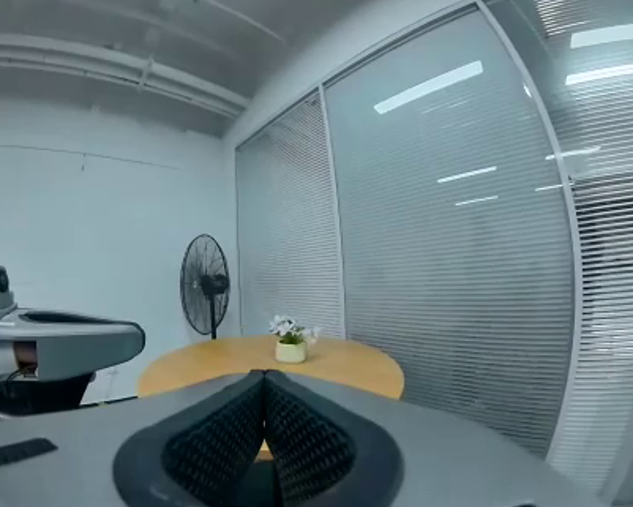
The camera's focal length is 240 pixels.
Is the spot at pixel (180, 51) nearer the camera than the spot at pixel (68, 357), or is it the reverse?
The spot at pixel (68, 357)
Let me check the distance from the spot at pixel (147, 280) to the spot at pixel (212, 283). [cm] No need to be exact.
55 cm
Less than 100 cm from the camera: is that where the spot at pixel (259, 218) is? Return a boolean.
False
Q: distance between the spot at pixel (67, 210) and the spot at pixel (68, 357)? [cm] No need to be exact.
203 cm
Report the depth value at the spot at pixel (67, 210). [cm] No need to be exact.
115 cm
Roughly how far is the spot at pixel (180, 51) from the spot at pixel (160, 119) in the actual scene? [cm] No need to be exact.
84 cm
